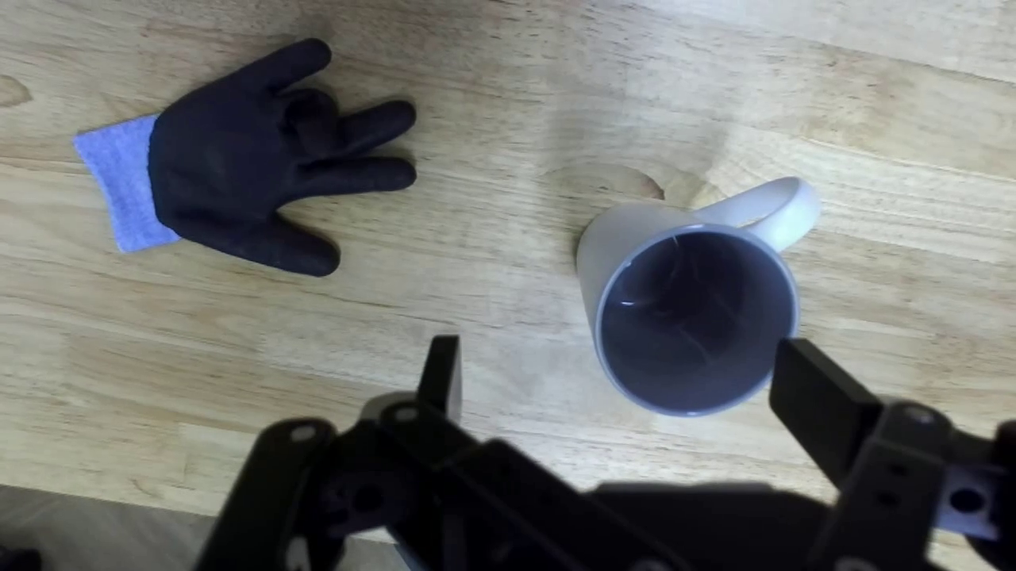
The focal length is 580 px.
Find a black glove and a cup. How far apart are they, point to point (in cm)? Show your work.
Black glove: at (255, 149), depth ≈ 32.4 cm
Cup: at (689, 288), depth ≈ 33.3 cm
Gap in the image plane ≈ 25.6 cm
Depth gap = 33.3 − 32.4 = 0.9 cm
Straight-line distance = √(gap in the image plane² + depth gap²) = √(25.6² + 0.9²) = 25.6 cm
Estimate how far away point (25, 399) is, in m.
0.39
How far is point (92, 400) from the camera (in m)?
0.39
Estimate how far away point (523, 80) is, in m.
0.33
